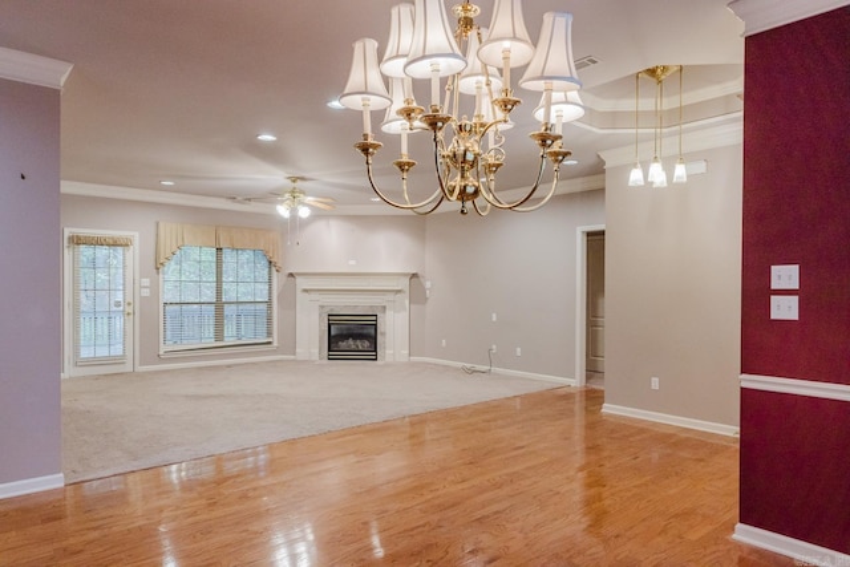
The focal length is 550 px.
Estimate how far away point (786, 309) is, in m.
2.609
